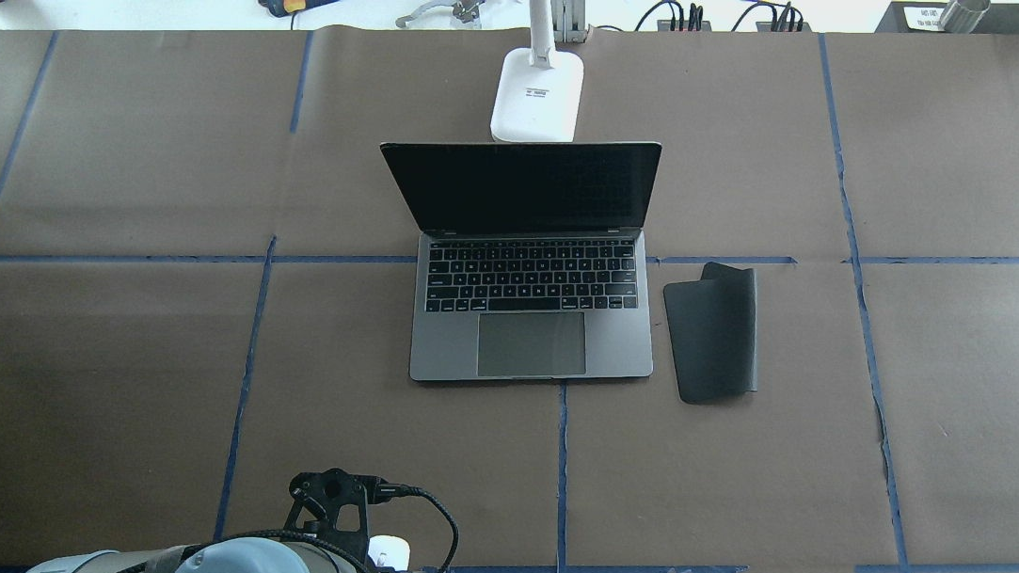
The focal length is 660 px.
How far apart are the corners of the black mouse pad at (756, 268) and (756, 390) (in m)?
0.17
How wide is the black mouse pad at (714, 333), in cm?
10.8
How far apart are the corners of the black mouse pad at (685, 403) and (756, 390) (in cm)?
9.1
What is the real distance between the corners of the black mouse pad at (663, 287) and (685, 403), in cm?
16.2
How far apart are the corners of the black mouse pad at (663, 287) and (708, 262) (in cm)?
7.2
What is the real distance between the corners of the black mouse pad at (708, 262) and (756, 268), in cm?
6.4
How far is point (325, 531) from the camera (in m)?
0.56
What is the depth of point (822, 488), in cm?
79.2
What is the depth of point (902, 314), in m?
0.87
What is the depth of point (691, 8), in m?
1.12
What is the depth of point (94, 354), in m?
0.84
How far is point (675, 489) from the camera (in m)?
0.79
